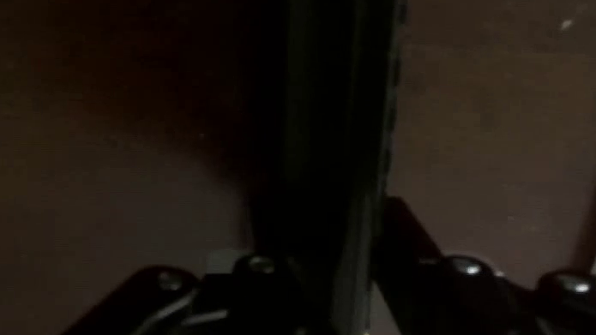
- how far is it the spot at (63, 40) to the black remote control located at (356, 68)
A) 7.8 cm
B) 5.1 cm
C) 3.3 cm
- A
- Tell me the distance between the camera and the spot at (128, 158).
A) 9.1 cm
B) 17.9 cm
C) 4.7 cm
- B
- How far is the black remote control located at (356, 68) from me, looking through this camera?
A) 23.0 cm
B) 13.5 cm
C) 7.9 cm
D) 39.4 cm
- B
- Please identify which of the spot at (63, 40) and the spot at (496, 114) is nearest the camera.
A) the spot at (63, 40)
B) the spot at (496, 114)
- A
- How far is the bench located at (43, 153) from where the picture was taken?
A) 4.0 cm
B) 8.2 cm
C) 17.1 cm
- C
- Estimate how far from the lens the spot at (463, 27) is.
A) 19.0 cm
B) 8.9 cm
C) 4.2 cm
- A
